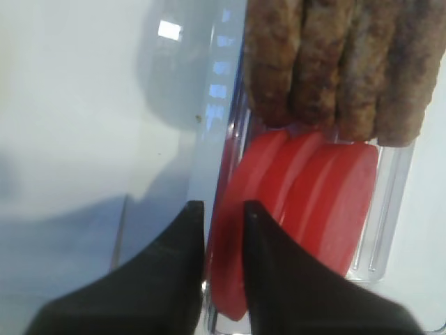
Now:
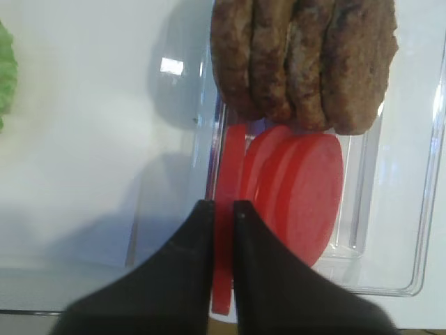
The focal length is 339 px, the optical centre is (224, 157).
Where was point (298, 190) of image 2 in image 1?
[335, 223]
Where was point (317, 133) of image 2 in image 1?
[357, 146]
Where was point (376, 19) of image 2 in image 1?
out of view
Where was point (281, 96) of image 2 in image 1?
[331, 106]
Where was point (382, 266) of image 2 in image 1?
[401, 289]
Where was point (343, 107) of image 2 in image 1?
[403, 119]
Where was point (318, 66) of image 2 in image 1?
[385, 66]
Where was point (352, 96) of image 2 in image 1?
[418, 106]
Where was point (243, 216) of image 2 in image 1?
on the gripper
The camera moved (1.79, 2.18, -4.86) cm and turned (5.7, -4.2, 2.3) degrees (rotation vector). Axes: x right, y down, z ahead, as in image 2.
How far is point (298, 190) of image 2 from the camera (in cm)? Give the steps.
Match in image 1: (335, 223)
Lens distortion: small
With the camera's turn undone = (335, 223) rotated by (-5.7, 4.2, -2.3) degrees = (370, 256)
Disparity in x = 370 - 298 = 72 px
Pixels from centre = 370 - 224 = 146 px
Depth = (focal length · move right - pixels from centre · move ahead) / disparity = (339 · 1.79 - 146 · (-4.86)) / 72 = (606.81 - (-709.56)) / 72 = 1316.37 / 72 = 18.3 cm
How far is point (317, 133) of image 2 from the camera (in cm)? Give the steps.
Match in image 1: (357, 146)
Lens distortion: small
With the camera's turn undone = (357, 146) rotated by (-5.7, 4.2, -2.3) degrees = (387, 174)
Disparity in x = 387 - 317 = 70 px
Pixels from centre = 387 - 224 = 163 px
Depth = (focal length · move right - pixels from centre · move ahead) / disparity = (339 · 1.79 - 163 · (-4.86)) / 70 = (606.81 - (-792.18)) / 70 = 1398.99 / 70 = 20.0 cm
